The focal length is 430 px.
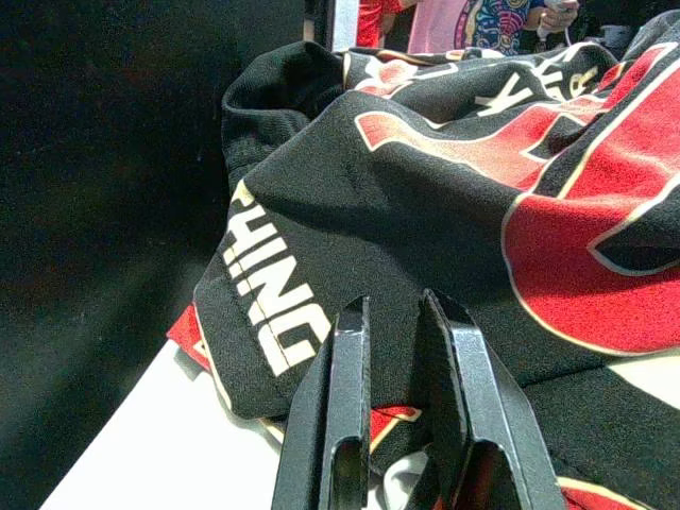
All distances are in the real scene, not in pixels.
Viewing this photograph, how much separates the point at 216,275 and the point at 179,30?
9.1 cm

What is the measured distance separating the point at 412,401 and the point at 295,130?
0.418 ft

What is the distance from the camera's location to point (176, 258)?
7.05 inches

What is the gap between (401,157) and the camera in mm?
119

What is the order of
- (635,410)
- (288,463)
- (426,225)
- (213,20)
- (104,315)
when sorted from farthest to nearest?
(213,20), (104,315), (426,225), (635,410), (288,463)

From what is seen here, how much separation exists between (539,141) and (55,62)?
0.139 metres

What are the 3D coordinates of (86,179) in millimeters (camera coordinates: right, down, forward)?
(-77, -23, 129)

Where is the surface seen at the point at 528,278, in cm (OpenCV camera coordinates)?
(4.5, 0.5, 10.3)

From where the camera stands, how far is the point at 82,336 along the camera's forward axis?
13.7cm

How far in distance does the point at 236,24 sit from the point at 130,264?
0.117 m

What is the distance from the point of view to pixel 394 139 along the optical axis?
4.90 inches

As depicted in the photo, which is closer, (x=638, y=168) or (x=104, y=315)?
(x=638, y=168)

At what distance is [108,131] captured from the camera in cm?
13.4

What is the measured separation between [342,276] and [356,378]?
0.053 metres

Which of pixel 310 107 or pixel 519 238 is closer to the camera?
pixel 519 238

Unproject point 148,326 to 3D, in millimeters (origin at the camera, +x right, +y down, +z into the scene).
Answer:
(-75, 27, 166)

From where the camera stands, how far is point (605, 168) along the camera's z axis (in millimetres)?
100

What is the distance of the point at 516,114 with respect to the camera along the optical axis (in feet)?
0.491

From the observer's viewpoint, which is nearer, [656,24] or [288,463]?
[288,463]

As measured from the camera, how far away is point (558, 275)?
9.9 cm

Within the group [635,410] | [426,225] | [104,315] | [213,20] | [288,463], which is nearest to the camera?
[288,463]

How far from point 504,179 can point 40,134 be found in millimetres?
125

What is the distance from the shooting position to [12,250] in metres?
0.111
